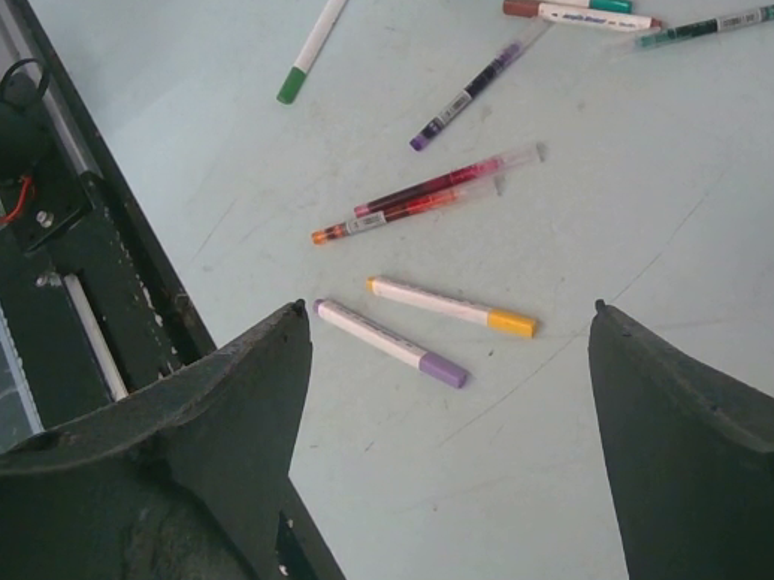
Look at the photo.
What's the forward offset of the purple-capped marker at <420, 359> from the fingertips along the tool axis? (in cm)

12.6 cm forward.

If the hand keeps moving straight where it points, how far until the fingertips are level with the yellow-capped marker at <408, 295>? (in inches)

It's 6.7 in.

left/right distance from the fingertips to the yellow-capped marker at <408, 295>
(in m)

Should be 0.030 m to the left.

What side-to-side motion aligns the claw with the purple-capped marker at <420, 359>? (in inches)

0.8 in to the left to line up with the purple-capped marker at <420, 359>.

